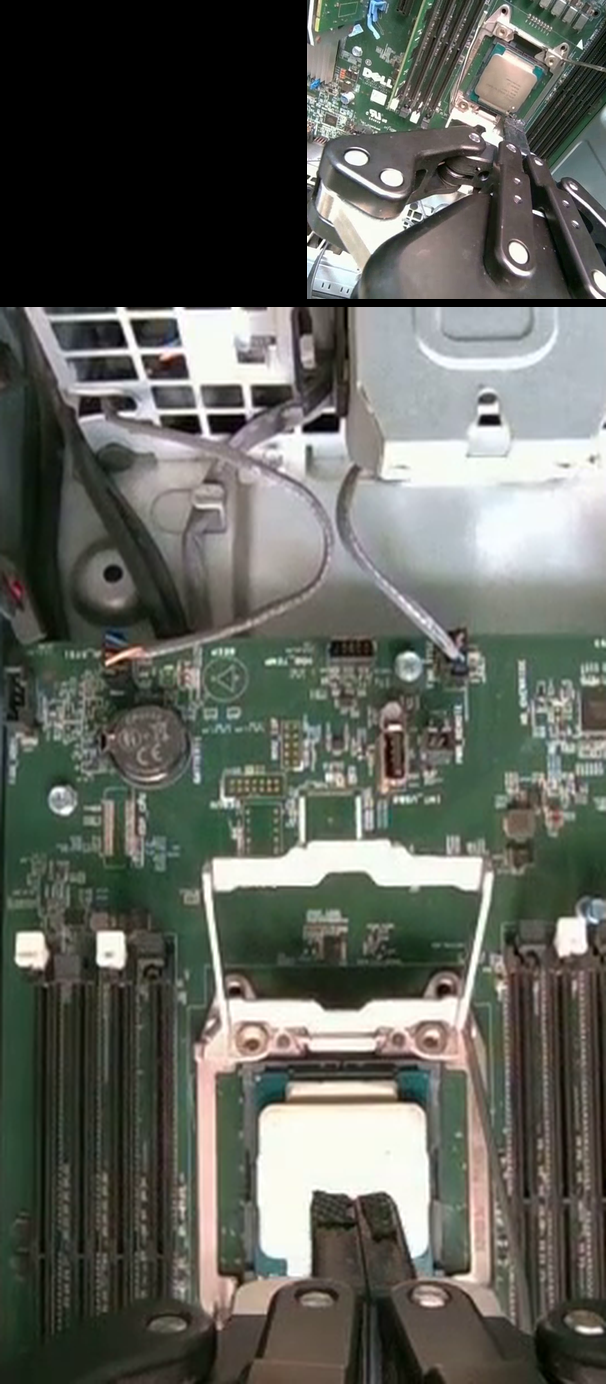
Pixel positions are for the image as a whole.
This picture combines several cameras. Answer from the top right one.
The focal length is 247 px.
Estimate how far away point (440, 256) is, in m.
0.06
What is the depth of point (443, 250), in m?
0.06
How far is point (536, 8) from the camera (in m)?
0.18
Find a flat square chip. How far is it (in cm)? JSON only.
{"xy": [506, 88], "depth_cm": 20.9}
